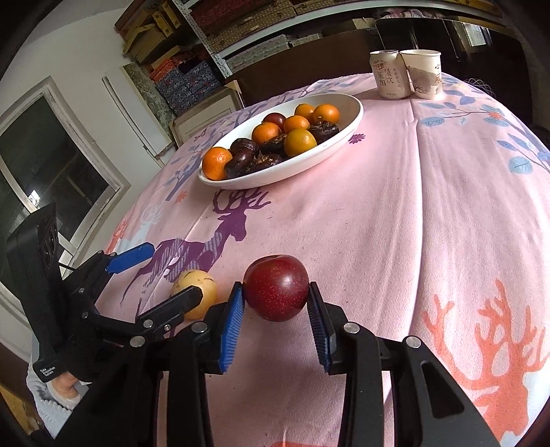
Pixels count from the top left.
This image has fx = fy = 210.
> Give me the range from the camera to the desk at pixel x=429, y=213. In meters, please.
0.129 meters.
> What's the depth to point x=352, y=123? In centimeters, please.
19.1 centimeters.
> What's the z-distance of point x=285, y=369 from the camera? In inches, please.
4.4 inches.
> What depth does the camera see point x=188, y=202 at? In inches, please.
12.6 inches.
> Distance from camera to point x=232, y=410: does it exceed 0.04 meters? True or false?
True.
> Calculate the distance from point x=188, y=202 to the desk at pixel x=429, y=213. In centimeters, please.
32.4 centimeters.
